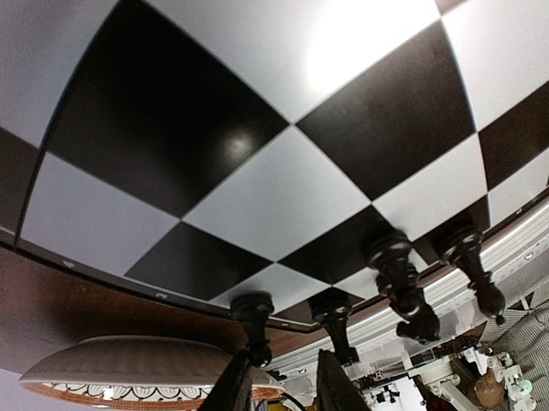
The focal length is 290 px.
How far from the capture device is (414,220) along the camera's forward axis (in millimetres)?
79

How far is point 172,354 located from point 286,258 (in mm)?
104

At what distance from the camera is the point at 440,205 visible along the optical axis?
76 mm

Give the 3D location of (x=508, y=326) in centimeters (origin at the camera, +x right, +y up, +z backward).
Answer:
(66.4, -33.2, -62.7)

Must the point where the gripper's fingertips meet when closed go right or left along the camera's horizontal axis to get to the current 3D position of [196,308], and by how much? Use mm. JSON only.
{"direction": "left", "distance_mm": 32}

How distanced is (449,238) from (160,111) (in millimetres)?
93

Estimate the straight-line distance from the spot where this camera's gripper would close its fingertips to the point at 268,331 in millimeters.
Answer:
93

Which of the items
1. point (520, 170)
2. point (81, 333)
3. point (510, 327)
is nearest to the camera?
point (520, 170)

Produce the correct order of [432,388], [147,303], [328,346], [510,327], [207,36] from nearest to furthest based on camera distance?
[207,36] < [147,303] < [328,346] < [510,327] < [432,388]

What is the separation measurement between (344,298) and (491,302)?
5.8 centimetres

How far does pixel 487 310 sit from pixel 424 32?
8.3cm

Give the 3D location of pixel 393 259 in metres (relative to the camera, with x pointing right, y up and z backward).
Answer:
(0.032, -0.013, -0.079)

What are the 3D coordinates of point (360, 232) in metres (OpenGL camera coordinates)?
(0.021, -0.005, -0.077)

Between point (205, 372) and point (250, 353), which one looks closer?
point (250, 353)

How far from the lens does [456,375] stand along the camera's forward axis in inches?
28.74

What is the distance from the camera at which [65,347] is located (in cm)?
16.1

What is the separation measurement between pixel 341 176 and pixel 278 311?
7.2 cm

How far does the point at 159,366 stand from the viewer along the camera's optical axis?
0.120 m

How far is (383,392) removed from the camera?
2.734m

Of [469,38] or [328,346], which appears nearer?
[469,38]

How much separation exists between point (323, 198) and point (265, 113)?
2.6 centimetres

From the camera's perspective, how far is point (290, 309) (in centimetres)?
11.2

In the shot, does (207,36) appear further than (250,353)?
No

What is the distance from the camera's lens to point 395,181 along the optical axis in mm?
63

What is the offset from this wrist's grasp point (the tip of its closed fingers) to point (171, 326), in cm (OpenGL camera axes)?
(-6.4, -1.1, -5.5)

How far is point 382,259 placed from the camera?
8.0 cm

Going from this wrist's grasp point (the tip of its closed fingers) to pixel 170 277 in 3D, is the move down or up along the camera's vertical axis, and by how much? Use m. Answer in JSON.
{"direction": "up", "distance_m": 0.035}
